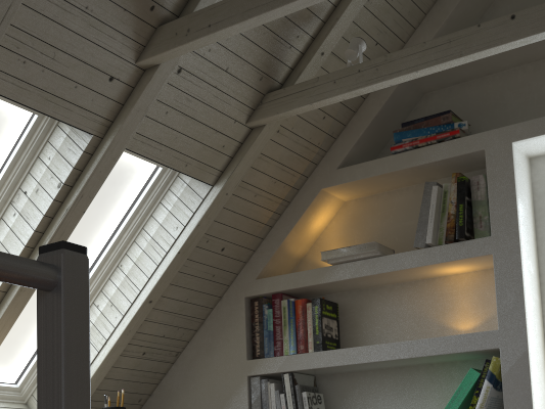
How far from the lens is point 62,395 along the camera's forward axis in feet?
2.31

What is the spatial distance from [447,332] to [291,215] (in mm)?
779

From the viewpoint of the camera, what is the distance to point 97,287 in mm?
3525

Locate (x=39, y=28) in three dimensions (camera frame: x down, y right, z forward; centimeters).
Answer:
(-47, -63, 249)

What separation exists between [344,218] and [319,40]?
0.85 metres

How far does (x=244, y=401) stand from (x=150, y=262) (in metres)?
0.71

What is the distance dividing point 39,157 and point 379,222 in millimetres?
1446

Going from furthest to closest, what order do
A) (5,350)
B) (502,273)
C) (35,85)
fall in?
(5,350) → (502,273) → (35,85)

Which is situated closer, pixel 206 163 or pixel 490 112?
pixel 206 163

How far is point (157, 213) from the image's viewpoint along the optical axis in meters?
3.46

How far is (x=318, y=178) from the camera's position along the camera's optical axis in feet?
12.1

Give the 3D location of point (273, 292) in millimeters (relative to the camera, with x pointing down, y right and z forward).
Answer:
(361, 5, 3697)

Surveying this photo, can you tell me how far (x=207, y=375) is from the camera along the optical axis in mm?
3758

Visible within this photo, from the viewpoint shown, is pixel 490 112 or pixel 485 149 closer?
pixel 485 149

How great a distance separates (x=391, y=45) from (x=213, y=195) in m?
0.89

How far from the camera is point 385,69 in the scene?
302 centimetres

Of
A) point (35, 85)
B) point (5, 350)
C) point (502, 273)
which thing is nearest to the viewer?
point (35, 85)

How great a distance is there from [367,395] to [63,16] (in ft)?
6.22

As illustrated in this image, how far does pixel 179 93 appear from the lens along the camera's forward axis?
298cm

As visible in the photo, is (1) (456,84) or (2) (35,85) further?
(1) (456,84)

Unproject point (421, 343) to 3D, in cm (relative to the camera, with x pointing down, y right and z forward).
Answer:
(50, 54, 329)

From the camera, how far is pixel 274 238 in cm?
374

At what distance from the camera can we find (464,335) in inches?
127
